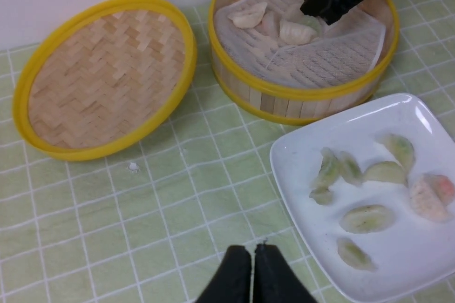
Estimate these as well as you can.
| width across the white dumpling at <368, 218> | 31 millimeters |
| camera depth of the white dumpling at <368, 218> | 495 millimeters |
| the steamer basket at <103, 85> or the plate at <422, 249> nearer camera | the plate |
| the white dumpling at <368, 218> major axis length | 70 millimeters |
